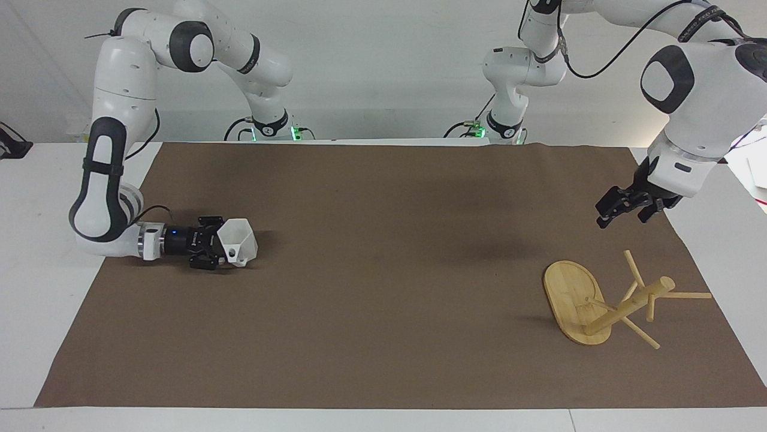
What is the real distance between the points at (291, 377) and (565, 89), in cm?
179.7
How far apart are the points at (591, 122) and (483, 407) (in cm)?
178.8
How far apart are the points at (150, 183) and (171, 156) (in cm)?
11.9
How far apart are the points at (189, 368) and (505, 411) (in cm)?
69.6
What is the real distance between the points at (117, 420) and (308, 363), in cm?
39.5
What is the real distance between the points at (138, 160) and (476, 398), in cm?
120.2
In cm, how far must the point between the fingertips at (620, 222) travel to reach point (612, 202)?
10.8
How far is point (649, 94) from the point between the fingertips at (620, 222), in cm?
25.9
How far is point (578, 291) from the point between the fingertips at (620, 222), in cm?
27.4
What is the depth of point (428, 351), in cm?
85.2
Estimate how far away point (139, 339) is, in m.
0.856
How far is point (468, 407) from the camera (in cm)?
78.8
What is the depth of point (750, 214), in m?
1.119
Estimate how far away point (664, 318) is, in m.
0.913
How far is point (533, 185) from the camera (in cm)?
114.6
